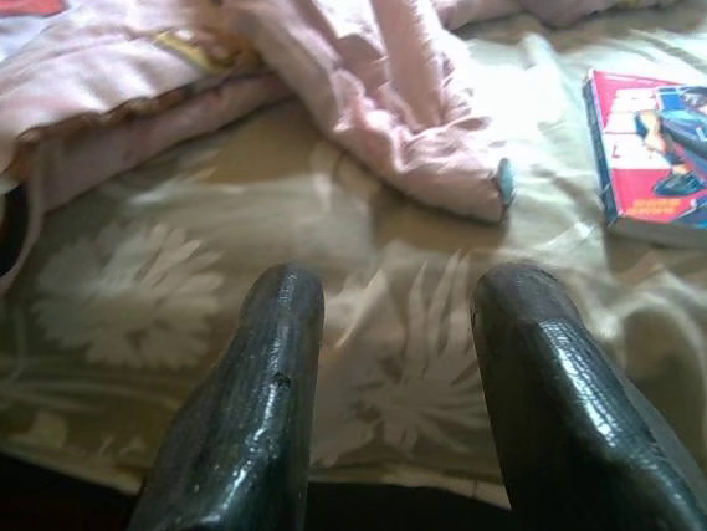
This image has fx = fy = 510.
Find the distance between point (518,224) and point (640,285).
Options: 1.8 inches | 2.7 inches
2.7 inches
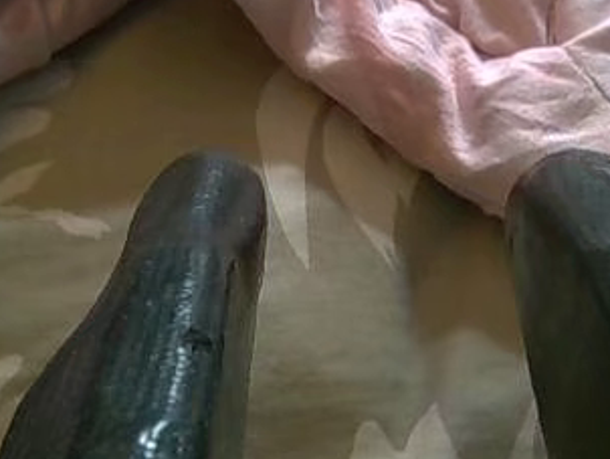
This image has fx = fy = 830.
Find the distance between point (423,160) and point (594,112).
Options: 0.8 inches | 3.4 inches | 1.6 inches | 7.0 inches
1.6 inches
